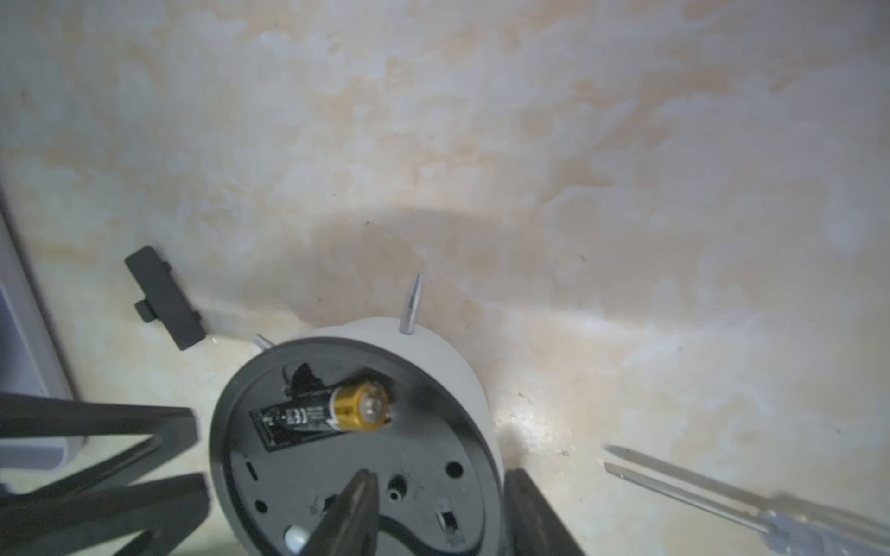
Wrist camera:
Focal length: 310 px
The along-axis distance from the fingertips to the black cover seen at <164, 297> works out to 9.4 cm.
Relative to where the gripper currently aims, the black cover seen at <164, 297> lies 16.3 cm left and 0.6 cm up.
